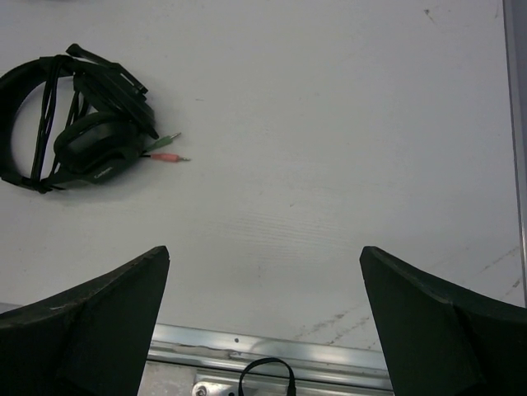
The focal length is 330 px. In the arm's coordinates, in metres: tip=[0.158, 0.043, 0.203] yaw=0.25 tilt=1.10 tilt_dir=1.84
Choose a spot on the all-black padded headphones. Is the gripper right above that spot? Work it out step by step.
All-black padded headphones: pixel (100, 143)
Spot straight below the gripper: (269, 272)
Error right in the picture ≈ -0.170 m
Error up in the picture ≈ 0.124 m
Picture right, in the arm's axes = (cos(yaw), sin(yaw)) = (cos(0.25), sin(0.25)) = (0.969, 0.247)
Picture up, in the arm's axes = (-sin(yaw), cos(yaw)) = (-0.247, 0.969)
Move = error right × picture right + error up × picture up = -0.170 × (0.969, 0.247) + 0.124 × (-0.247, 0.969) = (-0.195, 0.078) m
Target = tip + move = (0.158, 0.043) + (-0.195, 0.078) = (-0.037, 0.121) m
Distance to move = √((-0.195)² + 0.078²) = 0.210 m
Lined up (within 0.02 m)? 0.210 ≥ 0.02, so no
